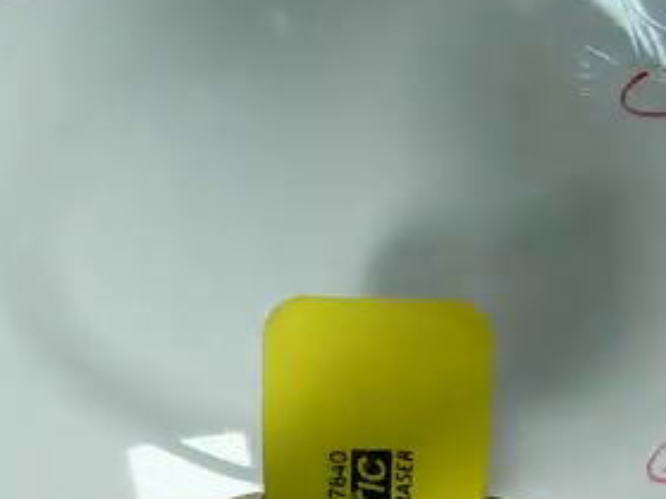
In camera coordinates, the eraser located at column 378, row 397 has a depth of 9.5 centimetres.
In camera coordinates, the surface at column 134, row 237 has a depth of 19.3 centimetres.
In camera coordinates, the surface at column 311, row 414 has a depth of 9.4 centimetres.
